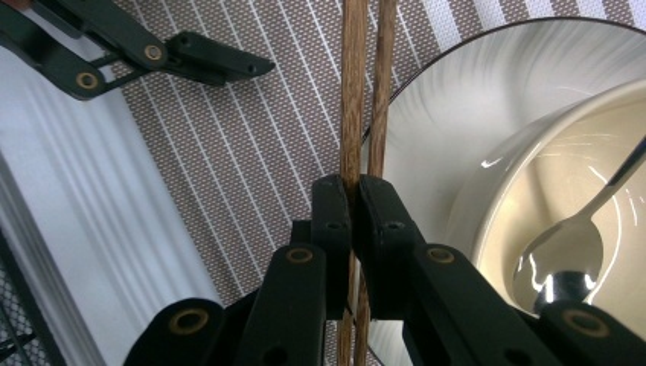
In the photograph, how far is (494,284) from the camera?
0.155 meters

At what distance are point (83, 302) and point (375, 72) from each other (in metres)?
0.190

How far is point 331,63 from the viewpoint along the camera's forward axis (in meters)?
0.162

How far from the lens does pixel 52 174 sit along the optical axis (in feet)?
0.552

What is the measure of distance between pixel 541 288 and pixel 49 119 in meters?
0.241

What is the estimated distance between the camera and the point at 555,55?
0.143 m

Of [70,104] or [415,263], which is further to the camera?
[70,104]

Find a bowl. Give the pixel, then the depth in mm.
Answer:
(550, 174), 148 mm

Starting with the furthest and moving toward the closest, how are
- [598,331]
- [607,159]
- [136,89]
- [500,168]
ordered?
[136,89], [607,159], [500,168], [598,331]

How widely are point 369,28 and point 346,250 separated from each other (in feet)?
0.414

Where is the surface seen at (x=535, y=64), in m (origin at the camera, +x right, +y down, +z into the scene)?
(0.095, -0.052, 0.146)

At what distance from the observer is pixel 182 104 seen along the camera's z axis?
0.163 metres

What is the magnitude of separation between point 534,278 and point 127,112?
20.2 cm

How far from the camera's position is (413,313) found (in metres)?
0.067

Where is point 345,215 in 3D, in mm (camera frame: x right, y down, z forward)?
(5, 8, 78)

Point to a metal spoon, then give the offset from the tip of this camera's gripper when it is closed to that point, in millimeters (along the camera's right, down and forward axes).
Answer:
(566, 260), offset (89, 25, 20)

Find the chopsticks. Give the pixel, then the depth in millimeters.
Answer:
(354,115), 83 millimeters

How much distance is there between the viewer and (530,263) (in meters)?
0.138

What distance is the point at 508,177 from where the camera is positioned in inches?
3.66

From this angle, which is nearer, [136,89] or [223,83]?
[223,83]
